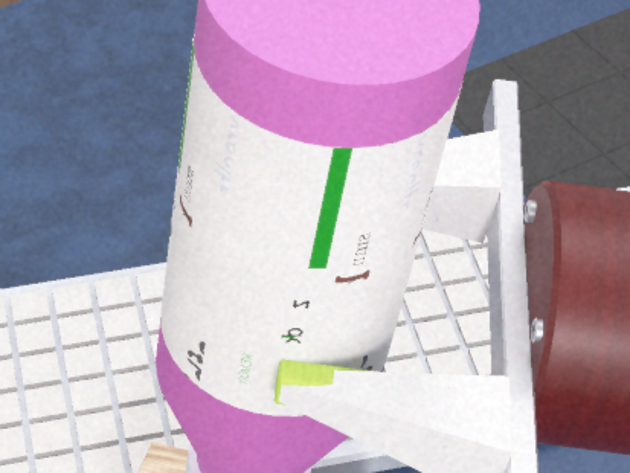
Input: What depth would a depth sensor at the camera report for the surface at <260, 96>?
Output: 30.3 cm
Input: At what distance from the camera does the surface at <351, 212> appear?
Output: 32.0 cm
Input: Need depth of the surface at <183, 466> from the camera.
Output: 62.9 cm
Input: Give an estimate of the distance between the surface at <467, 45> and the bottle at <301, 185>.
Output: 3.9 cm
